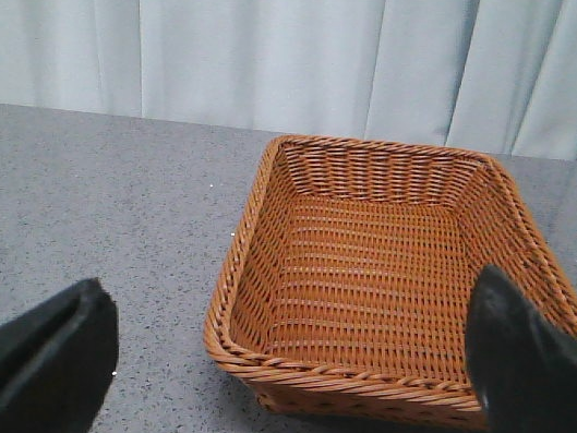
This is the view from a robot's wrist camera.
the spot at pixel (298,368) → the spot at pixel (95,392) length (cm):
20.9
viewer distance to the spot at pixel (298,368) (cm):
29.1
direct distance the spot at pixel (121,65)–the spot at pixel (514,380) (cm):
72.4
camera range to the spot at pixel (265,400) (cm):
33.7
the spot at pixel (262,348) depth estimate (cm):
37.3
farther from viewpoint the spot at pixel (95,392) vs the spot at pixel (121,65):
spot at pixel (121,65)
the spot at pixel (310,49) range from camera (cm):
69.4
